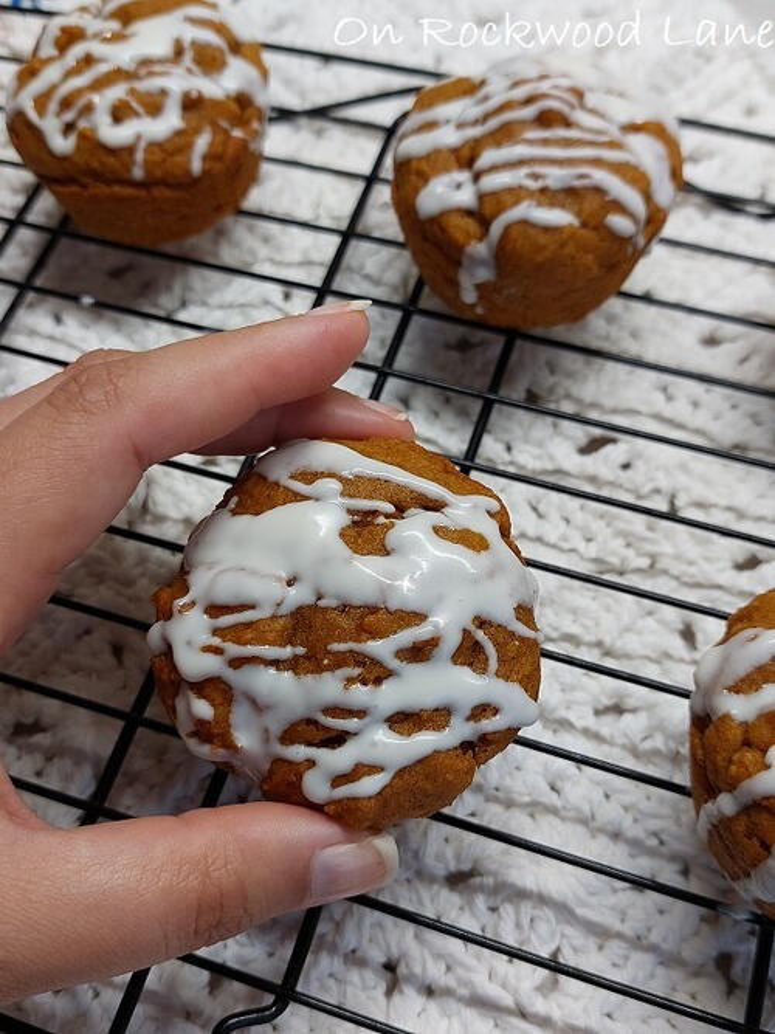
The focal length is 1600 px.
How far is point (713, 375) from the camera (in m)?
0.342
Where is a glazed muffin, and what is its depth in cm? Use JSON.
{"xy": [351, 631], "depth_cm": 25.9}
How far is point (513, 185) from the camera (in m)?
0.310
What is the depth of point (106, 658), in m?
0.324
